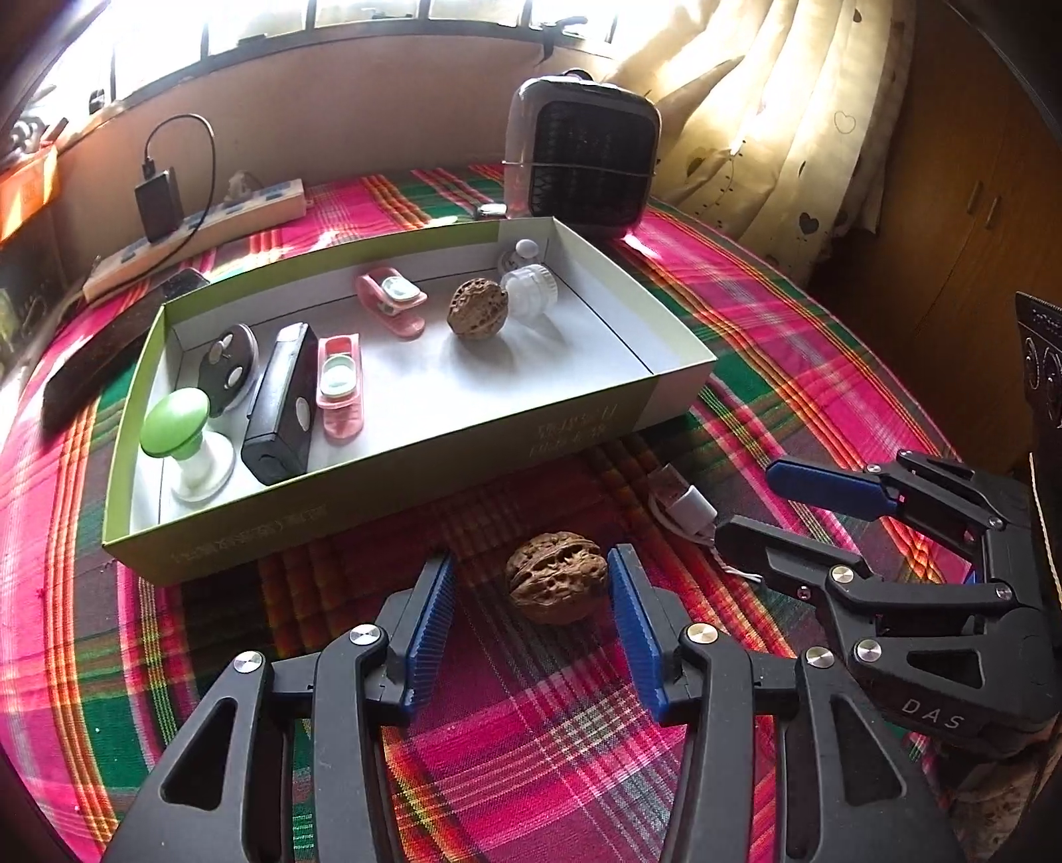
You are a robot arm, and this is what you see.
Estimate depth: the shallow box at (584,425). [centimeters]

Approximately 14.5 centimeters

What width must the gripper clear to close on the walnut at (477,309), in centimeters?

Approximately 2.8 centimeters

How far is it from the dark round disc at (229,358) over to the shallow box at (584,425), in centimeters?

Approximately 15.6 centimeters

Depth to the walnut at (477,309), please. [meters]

Approximately 0.176 meters

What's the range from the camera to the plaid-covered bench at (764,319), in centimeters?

Approximately 27.3 centimeters

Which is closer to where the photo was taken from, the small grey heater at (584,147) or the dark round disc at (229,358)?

The dark round disc

